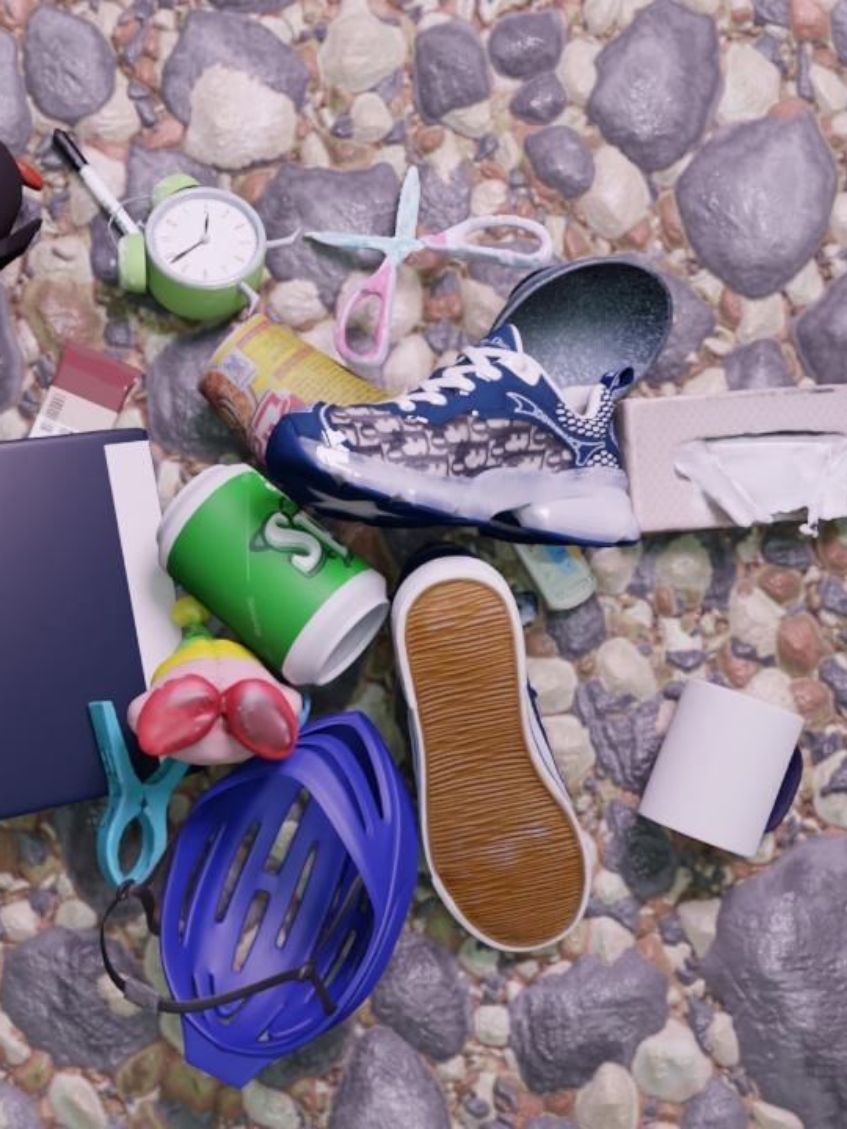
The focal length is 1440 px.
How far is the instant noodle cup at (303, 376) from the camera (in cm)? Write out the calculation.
Edges: (258, 469), (373, 384)
True size across the line of sight ≈ 9.4 cm
Apparent size = sqrt((373 - 258)^2 + (469 - 384)^2) = 143 px
Depth = focal length * true size / apparent size = 1440 * 9.4 / 143 = 94.7 cm
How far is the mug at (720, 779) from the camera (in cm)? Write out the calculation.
Edges: (754, 697), (700, 841)
True size across the line of sight ≈ 10.3 cm
Apparent size = sqrt((754 - 700)^2 + (841 - 697)^2) = 154 px
Depth = focal length * true size / apparent size = 1440 * 10.3 / 154 = 96.3 cm
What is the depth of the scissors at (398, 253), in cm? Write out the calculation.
Edges: (336, 352), (543, 225)
True size across the line of sight ≈ 16.0 cm
Apparent size = sqrt((543 - 336)^2 + (352 - 225)^2) = 243 px
Depth = focal length * true size / apparent size = 1440 * 16.0 / 243 = 94.8 cm
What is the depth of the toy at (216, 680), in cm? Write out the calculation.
Edges: (155, 670), (299, 735)
True size across the line of sight ≈ 9.9 cm
Apparent size = sqrt((299 - 155)^2 + (735 - 670)^2) = 158 px
Depth = focal length * true size / apparent size = 1440 * 9.9 / 158 = 90.2 cm
